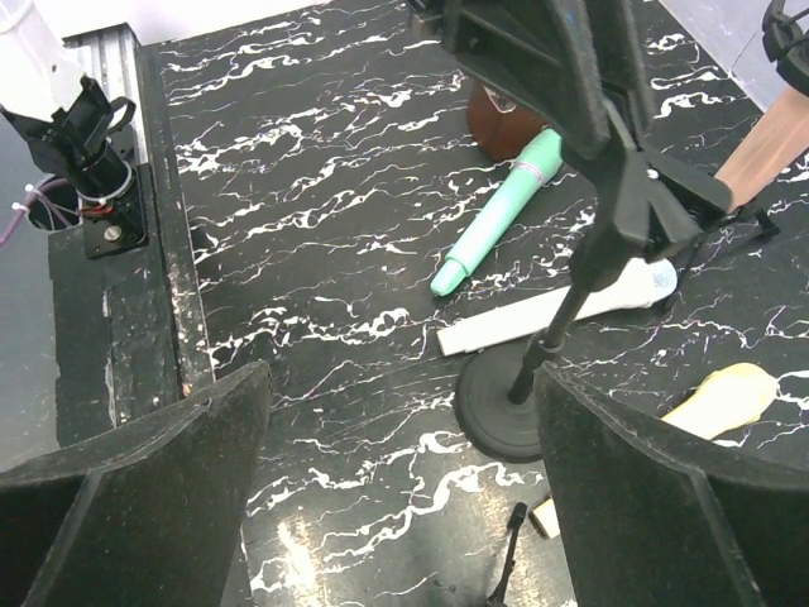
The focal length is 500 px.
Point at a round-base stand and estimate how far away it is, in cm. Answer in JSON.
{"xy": [501, 429], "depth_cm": 43.6}
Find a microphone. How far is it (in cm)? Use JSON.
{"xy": [645, 283], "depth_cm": 45.6}
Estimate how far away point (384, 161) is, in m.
0.597
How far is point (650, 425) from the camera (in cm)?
9.5
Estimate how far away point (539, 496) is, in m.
0.424
